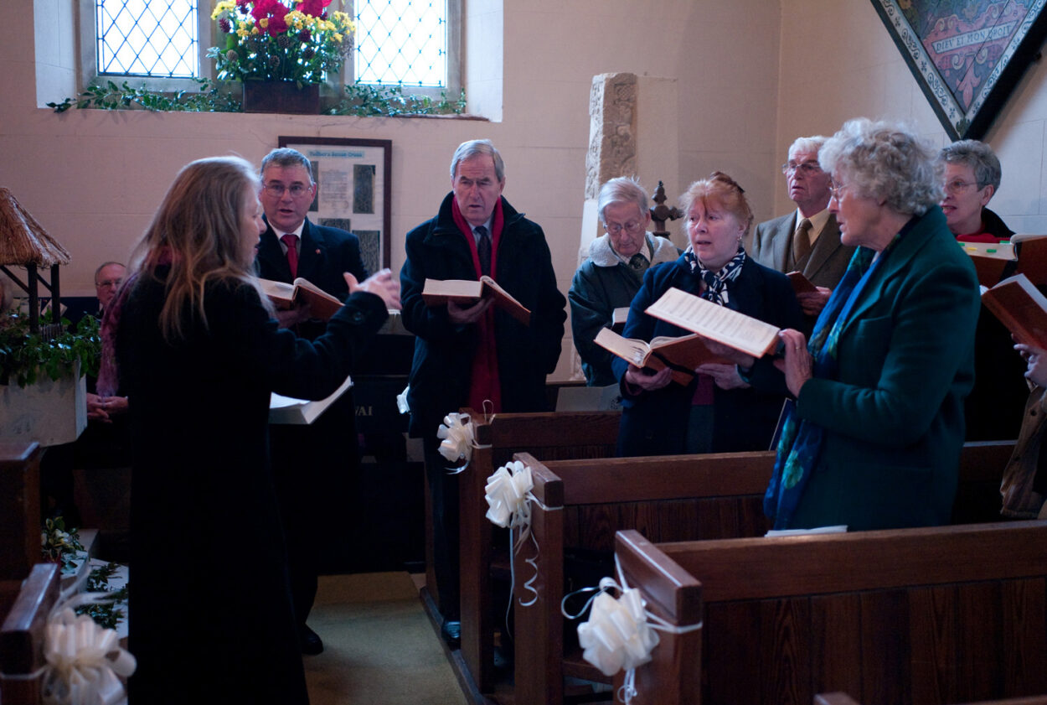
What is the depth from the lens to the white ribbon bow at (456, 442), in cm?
346.7
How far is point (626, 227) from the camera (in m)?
3.932
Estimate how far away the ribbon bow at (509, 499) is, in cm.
271.0
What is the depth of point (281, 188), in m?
3.449
